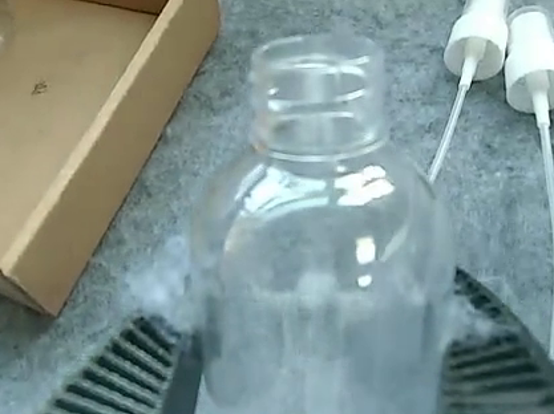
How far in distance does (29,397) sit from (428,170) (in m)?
0.16

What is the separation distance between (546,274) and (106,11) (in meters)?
0.22

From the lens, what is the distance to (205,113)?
0.834 ft

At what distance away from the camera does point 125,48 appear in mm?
274

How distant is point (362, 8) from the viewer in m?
0.28

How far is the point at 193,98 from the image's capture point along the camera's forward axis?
0.26 meters

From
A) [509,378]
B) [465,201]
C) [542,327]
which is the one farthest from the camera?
[465,201]

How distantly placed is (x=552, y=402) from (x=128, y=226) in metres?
0.17

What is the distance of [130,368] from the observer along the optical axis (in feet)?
0.32

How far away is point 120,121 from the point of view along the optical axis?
0.21m

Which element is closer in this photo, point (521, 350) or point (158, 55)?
point (521, 350)

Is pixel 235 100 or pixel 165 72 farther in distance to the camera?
pixel 235 100

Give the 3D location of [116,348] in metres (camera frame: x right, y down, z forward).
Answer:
(-0.027, 0.024, 0.101)

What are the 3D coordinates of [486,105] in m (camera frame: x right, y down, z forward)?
(0.083, -0.041, 0.243)

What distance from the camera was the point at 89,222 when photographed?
21.2cm

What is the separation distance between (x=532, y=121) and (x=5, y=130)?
0.22 meters

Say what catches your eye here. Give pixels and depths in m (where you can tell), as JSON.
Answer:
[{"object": "open bottle", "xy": [322, 263]}, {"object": "cardboard box", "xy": [106, 162], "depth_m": 0.210}]

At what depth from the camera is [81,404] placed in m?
0.09
